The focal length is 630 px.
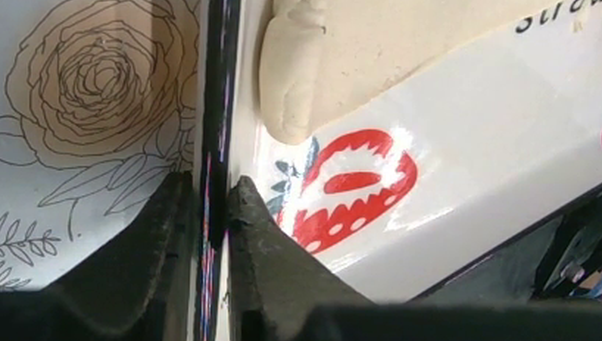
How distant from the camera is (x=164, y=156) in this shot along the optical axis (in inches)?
5.60

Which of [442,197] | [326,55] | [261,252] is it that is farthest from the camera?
[442,197]

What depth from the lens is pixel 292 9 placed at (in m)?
0.131

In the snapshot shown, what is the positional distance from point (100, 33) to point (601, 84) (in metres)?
0.228

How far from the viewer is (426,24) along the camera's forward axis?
0.543 ft

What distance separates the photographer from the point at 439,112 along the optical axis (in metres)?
0.203

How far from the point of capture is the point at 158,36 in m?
0.121

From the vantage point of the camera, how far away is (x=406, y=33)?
0.162 metres

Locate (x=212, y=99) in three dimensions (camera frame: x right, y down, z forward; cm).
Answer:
(-1.7, -1.4, 12.1)

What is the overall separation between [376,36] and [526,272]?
9.57 inches

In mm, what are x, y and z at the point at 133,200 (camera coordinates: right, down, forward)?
(-39, 7, 144)

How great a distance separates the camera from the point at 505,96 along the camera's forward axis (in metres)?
0.226

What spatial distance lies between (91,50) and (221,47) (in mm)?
24

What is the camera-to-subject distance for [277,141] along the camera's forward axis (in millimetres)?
158

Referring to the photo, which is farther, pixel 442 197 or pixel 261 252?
pixel 442 197

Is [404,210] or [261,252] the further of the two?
[404,210]

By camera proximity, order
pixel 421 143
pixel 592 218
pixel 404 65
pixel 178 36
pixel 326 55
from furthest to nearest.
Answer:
1. pixel 592 218
2. pixel 421 143
3. pixel 404 65
4. pixel 326 55
5. pixel 178 36

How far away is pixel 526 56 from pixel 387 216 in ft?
0.230

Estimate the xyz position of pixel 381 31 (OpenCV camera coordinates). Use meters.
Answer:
(0.019, -0.034, 0.155)

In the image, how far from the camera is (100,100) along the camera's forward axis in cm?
12.1

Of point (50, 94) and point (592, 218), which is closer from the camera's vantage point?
point (50, 94)

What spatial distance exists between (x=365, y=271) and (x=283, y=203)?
0.068 m

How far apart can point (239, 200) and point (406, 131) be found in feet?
0.288
